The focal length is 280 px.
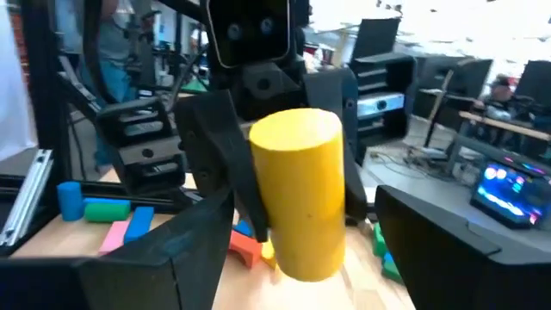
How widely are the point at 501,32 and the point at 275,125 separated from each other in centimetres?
531.8

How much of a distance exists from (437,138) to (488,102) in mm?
752

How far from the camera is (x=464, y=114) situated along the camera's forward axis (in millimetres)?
3416

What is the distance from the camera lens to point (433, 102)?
3887 millimetres

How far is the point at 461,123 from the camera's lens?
3.478 metres

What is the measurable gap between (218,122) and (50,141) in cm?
47.4

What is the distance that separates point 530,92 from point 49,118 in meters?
4.458

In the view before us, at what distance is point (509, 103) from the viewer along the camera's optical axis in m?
3.285

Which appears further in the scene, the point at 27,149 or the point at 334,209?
the point at 27,149

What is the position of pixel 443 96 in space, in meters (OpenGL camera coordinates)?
(2.252, 0.767, -3.690)

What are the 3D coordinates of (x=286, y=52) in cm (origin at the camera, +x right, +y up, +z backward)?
(0.6, 5.9, -15.9)

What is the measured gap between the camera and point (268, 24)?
153mm

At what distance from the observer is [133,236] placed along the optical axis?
42.6 centimetres

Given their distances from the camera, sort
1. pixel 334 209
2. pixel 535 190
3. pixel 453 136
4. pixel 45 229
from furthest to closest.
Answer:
1. pixel 453 136
2. pixel 535 190
3. pixel 45 229
4. pixel 334 209

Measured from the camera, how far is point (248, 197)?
0.319 ft

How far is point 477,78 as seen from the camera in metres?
3.649

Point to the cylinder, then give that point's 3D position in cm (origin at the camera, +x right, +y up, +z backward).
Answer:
(299, 205), at (0.7, -1.5, -8.3)

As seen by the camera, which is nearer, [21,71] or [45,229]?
[45,229]
